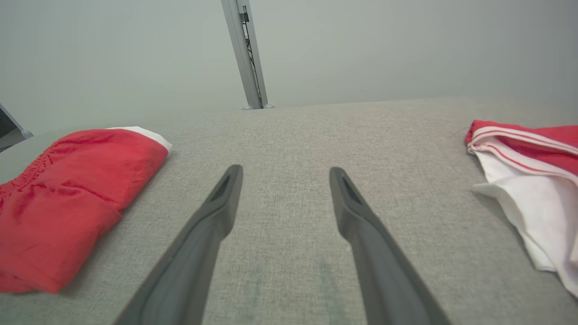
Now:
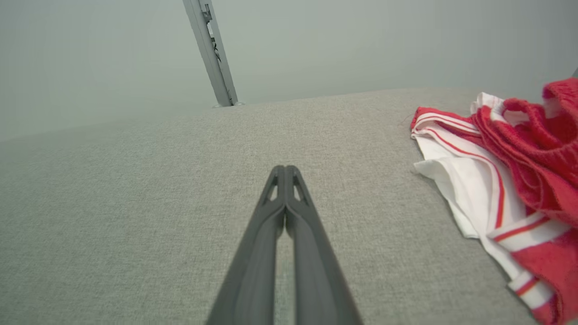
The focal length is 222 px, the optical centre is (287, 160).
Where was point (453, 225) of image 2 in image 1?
[524, 255]
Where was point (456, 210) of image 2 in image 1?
[526, 238]
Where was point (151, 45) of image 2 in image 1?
[188, 45]
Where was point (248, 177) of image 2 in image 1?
[291, 184]
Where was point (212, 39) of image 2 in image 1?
[247, 40]
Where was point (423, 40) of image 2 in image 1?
[467, 46]
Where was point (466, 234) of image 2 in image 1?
[539, 266]
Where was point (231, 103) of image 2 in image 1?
[261, 105]
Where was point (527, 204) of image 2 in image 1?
out of view
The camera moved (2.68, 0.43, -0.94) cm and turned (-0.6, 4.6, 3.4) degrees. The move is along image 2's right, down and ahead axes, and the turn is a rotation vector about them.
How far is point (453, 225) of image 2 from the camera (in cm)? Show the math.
Same point in image 1: (524, 255)
Lens distortion: too large to triangulate
Depth by eye ~ 16.1 cm
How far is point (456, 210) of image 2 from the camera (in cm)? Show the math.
Same point in image 1: (526, 238)
Lens distortion: too large to triangulate
Depth by eye ~ 16.2 cm
